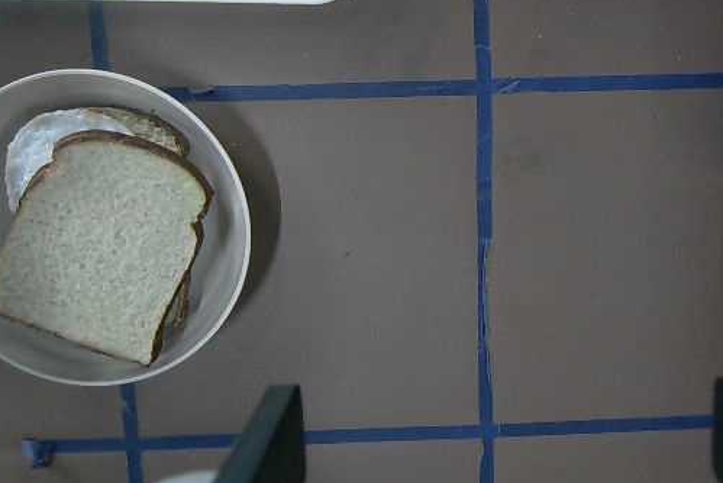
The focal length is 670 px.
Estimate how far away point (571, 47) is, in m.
0.435
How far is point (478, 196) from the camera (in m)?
0.445
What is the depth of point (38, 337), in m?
0.445
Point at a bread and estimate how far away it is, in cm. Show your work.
Pixel: (100, 244)
Opposite edges: (19, 206), (187, 272)
Size in the image = √((187 − 19)² + (272 − 206)²) = 180 px
Real size ≈ 10.2 cm
Distance = focal length × real size / size in the image = 670 × 10.2 / 180 = 38.0 cm
